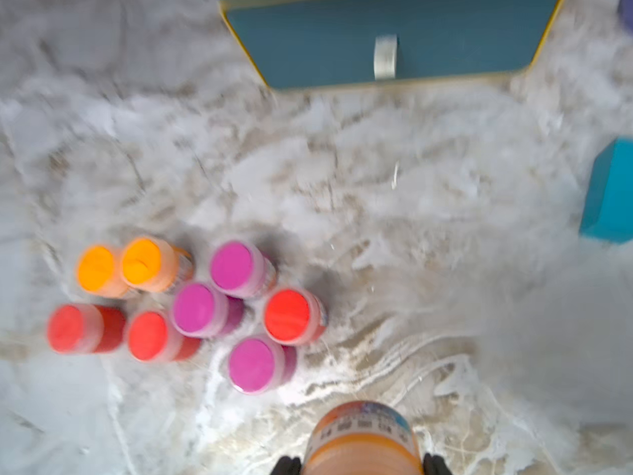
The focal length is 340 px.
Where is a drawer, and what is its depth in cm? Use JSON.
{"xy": [470, 27], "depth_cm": 20.2}
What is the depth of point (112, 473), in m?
0.243
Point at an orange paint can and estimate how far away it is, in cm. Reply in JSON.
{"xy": [155, 264], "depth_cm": 22.4}
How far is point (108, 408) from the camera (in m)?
0.251
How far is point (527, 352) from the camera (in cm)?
20.9
